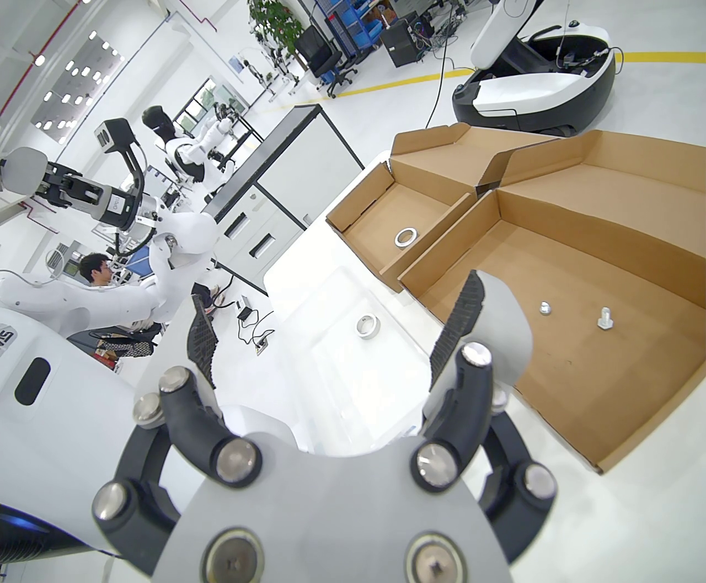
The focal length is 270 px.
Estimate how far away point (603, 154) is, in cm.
42.2
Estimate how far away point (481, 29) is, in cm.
244.0
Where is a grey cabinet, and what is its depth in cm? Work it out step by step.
Pixel: (287, 182)
Opposite edges: (221, 266), (334, 125)
Size in the image = √((334 − 221)² + (266 − 125)²) = 181 px
True size ≈ 69.3 cm
Depth = focal length × true size / size in the image = 270 × 69.3 / 181 = 103.4 cm
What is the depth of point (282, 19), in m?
3.668
